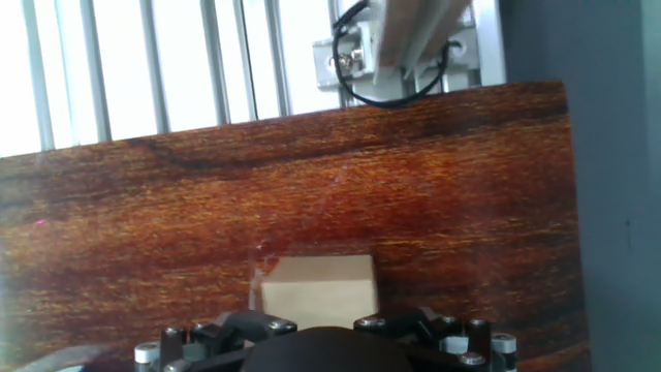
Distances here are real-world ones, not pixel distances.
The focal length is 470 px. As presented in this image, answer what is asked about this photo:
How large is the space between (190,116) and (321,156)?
90mm

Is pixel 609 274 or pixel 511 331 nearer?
pixel 511 331

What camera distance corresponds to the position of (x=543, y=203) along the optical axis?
294 millimetres

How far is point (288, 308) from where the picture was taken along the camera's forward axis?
244 millimetres

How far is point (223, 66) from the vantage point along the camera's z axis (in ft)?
0.994

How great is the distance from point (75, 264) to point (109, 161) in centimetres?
7.2

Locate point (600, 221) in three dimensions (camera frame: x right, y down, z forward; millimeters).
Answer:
(213, 32, 374)

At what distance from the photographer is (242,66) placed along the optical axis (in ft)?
0.991

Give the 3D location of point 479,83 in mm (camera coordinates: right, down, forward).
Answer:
(92, -62, 295)

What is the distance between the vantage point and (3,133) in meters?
0.312

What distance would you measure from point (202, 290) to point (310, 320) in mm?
98

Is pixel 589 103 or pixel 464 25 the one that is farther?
pixel 589 103

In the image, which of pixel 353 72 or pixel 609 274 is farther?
pixel 609 274

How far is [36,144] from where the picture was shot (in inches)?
12.26

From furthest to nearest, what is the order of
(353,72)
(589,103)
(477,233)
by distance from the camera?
(589,103)
(477,233)
(353,72)

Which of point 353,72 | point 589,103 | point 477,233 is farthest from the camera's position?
point 589,103

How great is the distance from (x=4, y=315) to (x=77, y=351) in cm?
5.7

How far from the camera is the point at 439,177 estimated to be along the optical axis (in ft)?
0.970

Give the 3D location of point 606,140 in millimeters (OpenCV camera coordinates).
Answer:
(217, -33, 373)

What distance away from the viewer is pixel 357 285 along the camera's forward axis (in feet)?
0.789

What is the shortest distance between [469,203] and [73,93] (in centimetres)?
26.7

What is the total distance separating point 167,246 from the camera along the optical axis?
308 mm

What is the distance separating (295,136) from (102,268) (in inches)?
6.11
